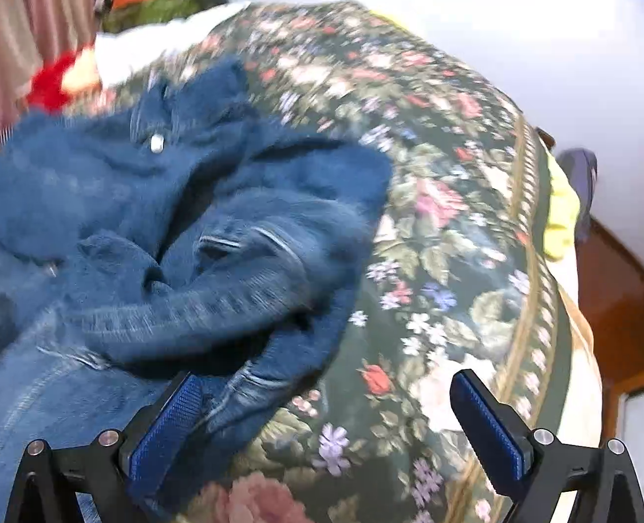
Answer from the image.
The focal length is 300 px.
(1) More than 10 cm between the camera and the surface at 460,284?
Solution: yes
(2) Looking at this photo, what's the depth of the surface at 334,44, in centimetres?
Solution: Roughly 50 cm.
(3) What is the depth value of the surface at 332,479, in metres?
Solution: About 0.12 m.
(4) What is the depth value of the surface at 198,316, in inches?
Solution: The camera is 5 in from the surface at 198,316.
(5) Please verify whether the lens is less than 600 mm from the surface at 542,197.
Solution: yes
